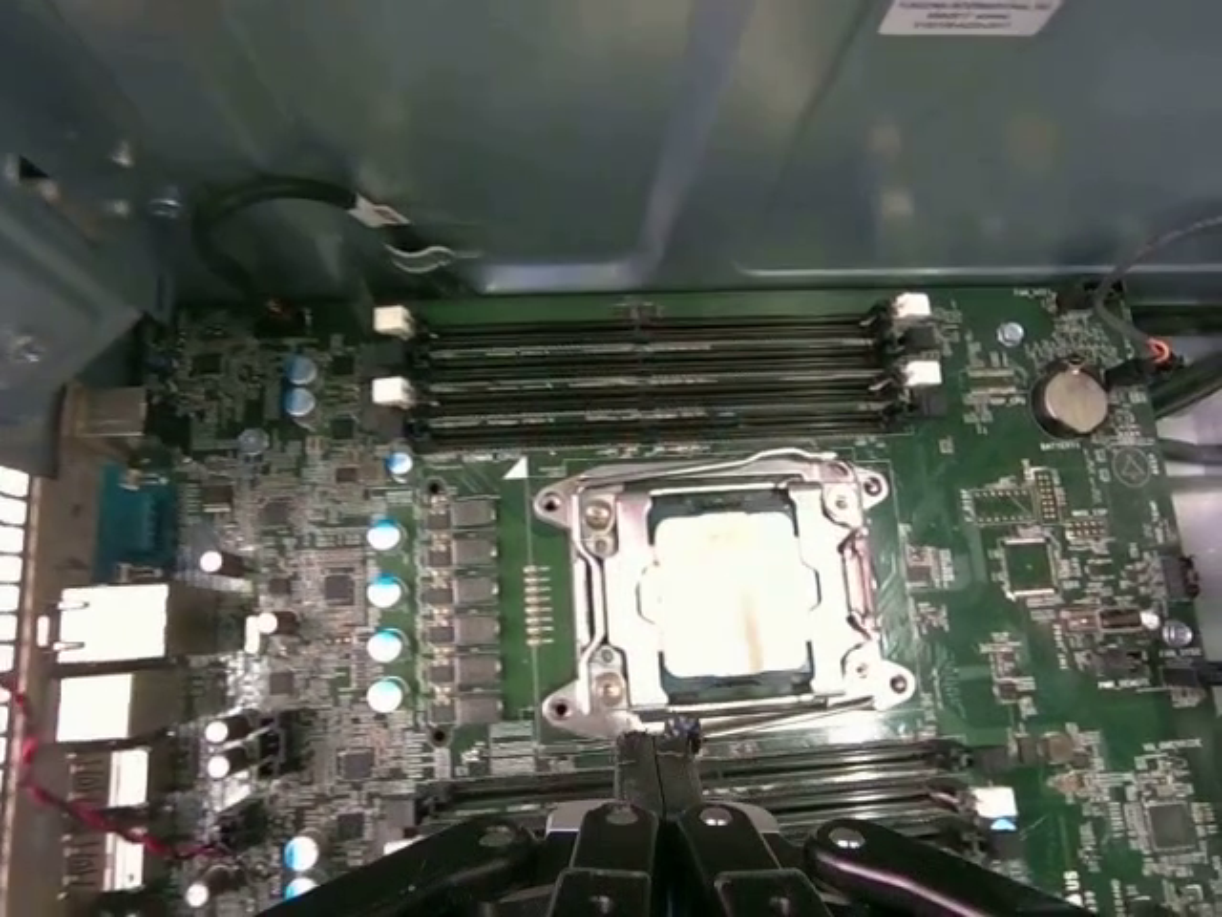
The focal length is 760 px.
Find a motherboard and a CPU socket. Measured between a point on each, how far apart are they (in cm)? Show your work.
Motherboard: at (854, 530), depth ≈ 21.7 cm
CPU socket: at (722, 581), depth ≈ 20.7 cm
Difference across the image ≈ 4.1 cm
Depth difference = 21.7 − 20.7 = 1.0 cm
Straight-line distance = √(difference across the image² + depth difference²) = √(4.1² + 1.0²) = 4.2 cm
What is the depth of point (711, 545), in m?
0.209
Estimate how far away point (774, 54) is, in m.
0.140
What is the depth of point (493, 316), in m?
0.227
